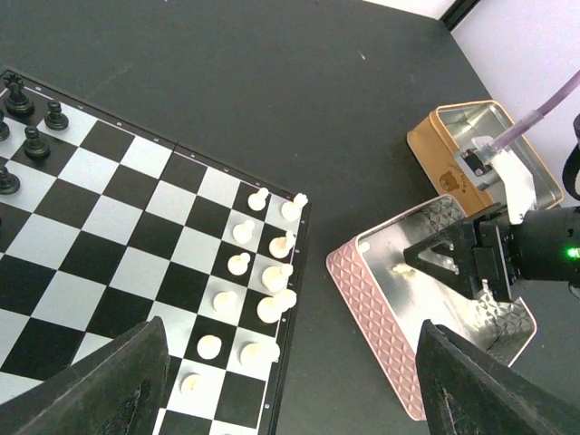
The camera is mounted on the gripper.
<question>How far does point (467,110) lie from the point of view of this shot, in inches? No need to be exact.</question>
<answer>21 inches</answer>
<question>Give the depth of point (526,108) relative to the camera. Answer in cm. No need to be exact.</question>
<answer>69 centimeters</answer>
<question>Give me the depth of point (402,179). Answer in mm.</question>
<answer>455 millimeters</answer>
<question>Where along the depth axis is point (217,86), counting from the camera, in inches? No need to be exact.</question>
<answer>15 inches</answer>
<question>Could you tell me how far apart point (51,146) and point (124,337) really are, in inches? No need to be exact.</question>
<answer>10 inches</answer>
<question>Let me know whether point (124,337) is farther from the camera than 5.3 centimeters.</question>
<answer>Yes</answer>
